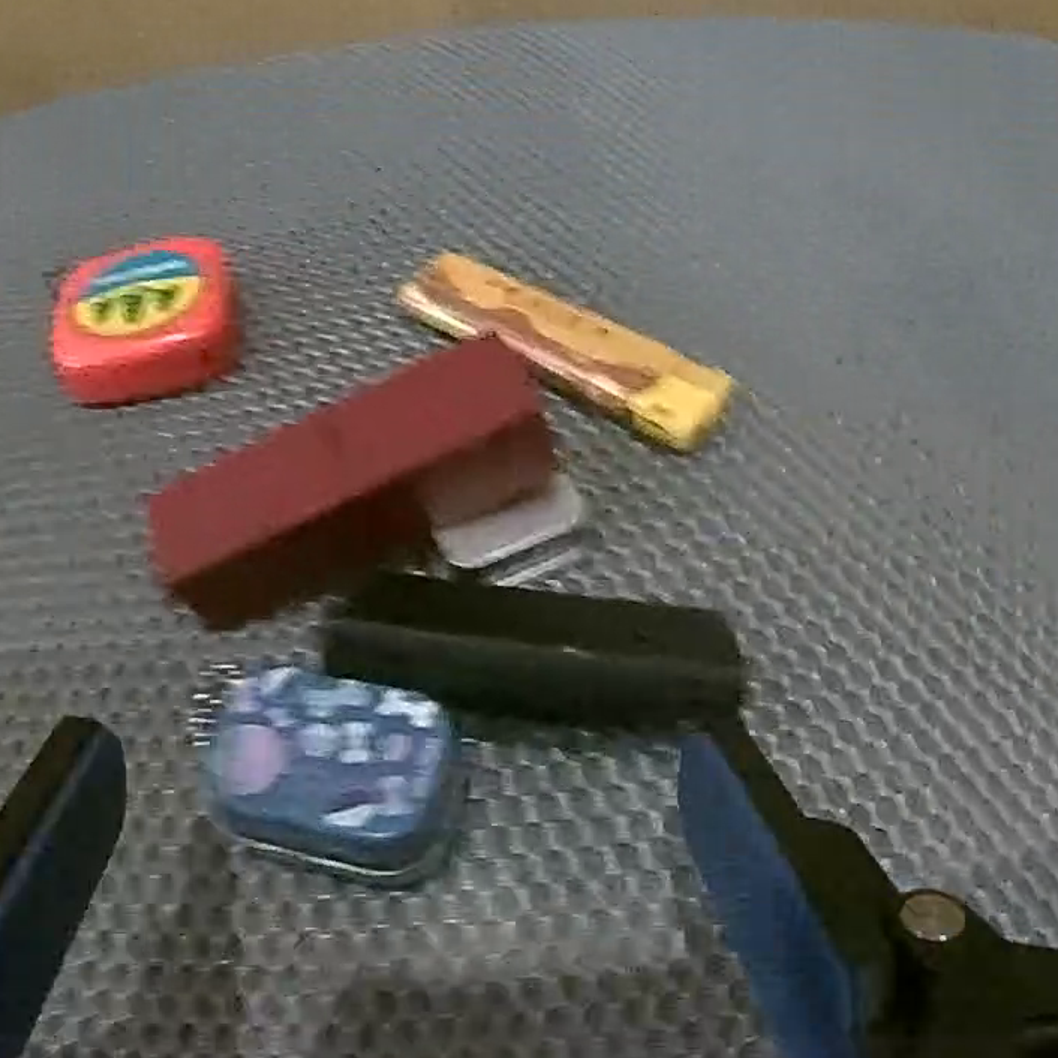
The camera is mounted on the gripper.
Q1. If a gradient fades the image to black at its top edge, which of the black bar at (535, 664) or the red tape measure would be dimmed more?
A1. The red tape measure

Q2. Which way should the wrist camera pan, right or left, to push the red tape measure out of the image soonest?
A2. Right

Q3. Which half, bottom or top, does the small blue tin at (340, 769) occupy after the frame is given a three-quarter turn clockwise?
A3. Bottom

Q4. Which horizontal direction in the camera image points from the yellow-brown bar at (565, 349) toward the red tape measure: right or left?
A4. Left

